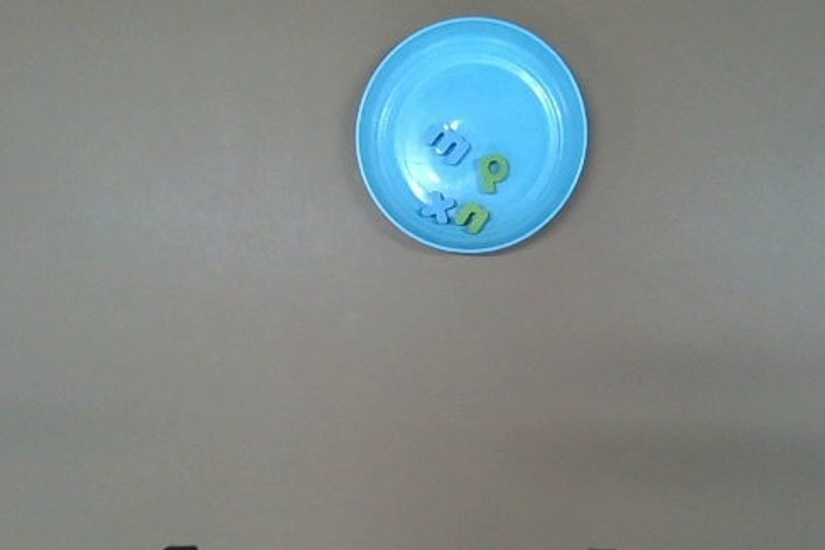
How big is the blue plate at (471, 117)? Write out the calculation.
Actual size ≈ 19.9 cm
Edges: (471, 17), (471, 252)
Size in the image = 252 - 17 = 235 px
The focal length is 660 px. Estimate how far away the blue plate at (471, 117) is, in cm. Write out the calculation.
Distance = focal length * actual size / size in the image = 660 * 19.9 / 235 = 55.9 cm
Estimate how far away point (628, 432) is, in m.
0.603
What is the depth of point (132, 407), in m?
0.623
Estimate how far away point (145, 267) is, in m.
0.609
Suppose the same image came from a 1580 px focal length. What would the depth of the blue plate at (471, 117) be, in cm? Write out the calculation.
Distance = focal length * actual size / size in the image = 1580 * 19.9 / 235 = 133.8 cm
